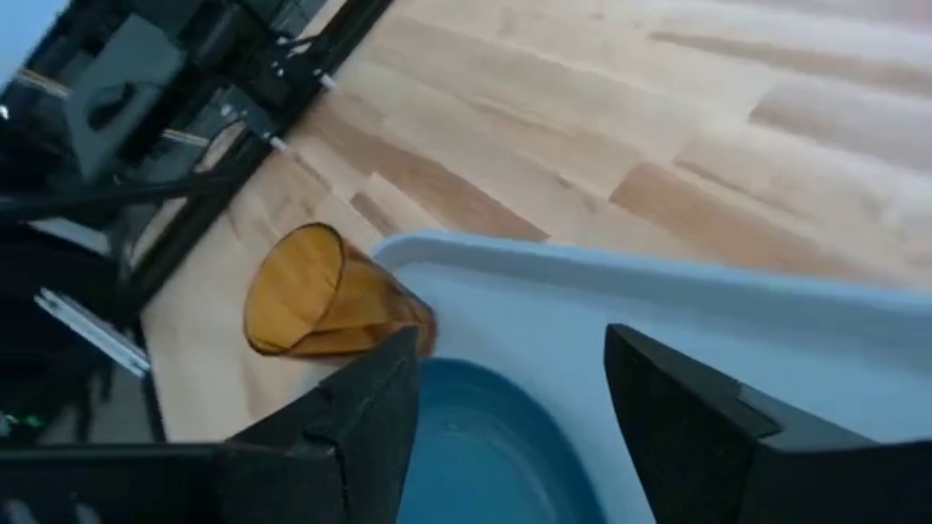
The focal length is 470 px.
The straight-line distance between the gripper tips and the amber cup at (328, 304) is 0.18 metres.
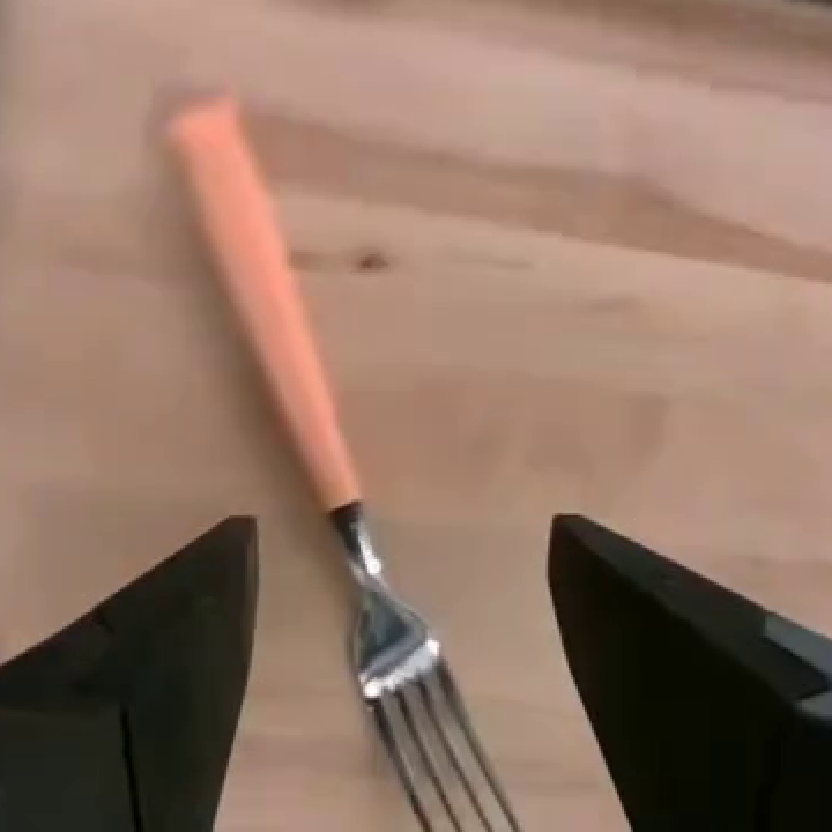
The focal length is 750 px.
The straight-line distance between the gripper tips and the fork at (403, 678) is 0.11 metres.
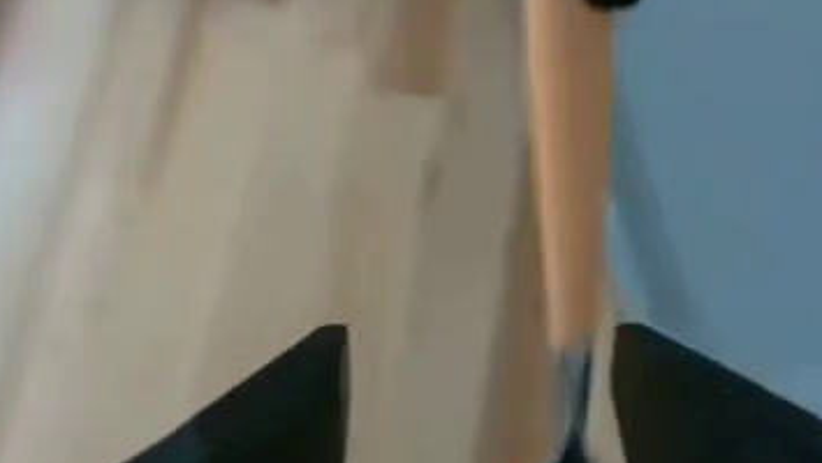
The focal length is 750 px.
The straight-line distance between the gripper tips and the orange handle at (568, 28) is 0.08 metres.
